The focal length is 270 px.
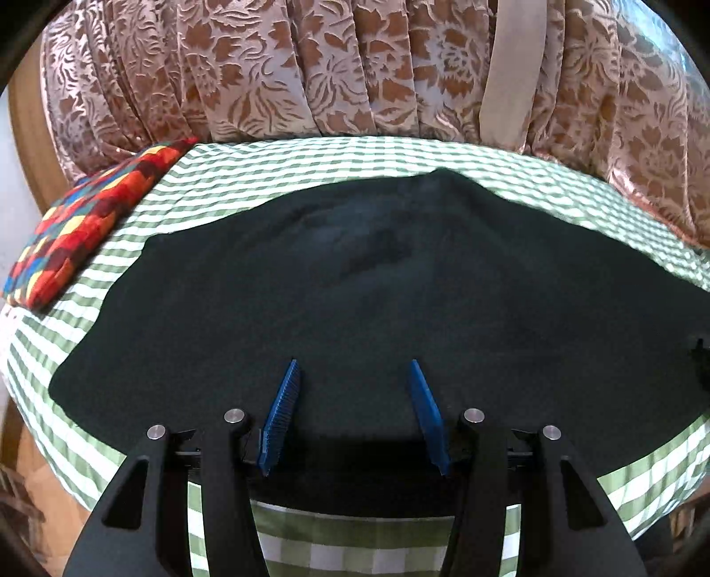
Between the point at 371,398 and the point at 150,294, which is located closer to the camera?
the point at 371,398

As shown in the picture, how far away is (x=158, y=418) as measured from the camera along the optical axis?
11.2 centimetres

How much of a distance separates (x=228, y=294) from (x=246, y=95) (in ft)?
1.37

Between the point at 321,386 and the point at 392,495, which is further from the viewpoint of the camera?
the point at 321,386

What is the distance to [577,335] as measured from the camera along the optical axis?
126mm

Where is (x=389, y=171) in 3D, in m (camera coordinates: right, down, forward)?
(0.042, -0.152, 0.307)

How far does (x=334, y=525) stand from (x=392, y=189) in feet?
0.75

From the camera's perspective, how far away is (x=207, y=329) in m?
0.15

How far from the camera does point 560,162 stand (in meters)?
0.40

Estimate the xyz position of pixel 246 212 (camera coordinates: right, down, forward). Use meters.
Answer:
(-0.092, -0.071, 0.211)

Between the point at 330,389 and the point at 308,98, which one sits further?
the point at 308,98

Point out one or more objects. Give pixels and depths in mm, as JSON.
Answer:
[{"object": "green-and-white checked bed", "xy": [311, 160], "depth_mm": 349}]

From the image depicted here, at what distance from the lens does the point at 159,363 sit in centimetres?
13.2

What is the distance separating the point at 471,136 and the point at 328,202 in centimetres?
39.4

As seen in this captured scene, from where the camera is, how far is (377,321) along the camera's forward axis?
0.14 metres

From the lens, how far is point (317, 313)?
0.15m

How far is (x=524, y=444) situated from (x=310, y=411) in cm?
9.0

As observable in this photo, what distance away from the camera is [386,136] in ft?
1.42
